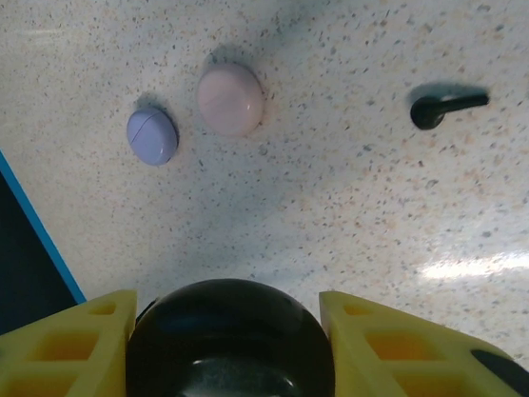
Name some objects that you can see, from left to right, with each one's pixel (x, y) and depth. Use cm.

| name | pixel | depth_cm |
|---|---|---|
| lavender oval case | [152, 136] | 29.9 |
| black earbud | [427, 112] | 17.9 |

